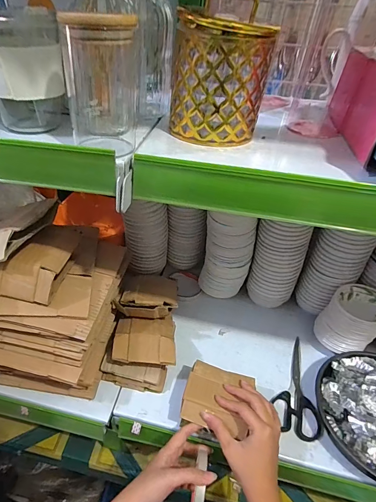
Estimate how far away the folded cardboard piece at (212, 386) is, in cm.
47.5
